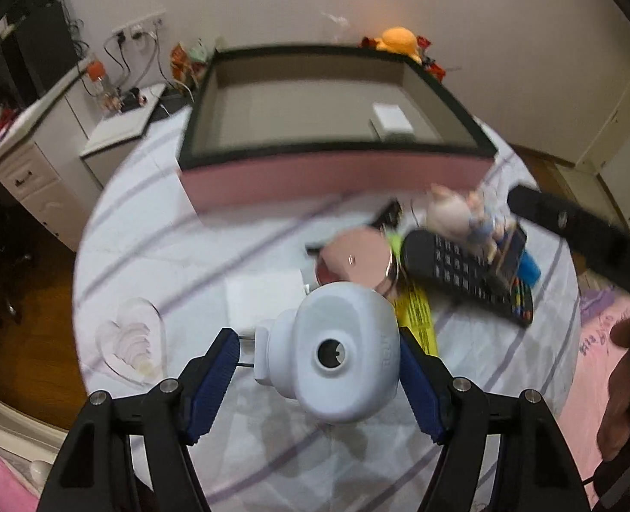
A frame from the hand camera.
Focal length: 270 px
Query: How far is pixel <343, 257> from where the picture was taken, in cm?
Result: The z-distance from the camera to pixel <343, 257> is 14.6 centimetres.
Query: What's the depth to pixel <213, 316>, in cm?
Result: The z-distance from the camera to pixel <213, 316> is 16.7 centimetres.
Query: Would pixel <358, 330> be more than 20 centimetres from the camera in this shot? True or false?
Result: false
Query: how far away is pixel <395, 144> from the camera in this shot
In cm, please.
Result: Seen from the camera, pixel <395, 144> lies at a depth of 18.3 centimetres.
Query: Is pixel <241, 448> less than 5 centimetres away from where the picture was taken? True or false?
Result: false
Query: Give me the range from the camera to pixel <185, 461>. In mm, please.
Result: The camera sees pixel <185, 461> at a depth of 42 millimetres.
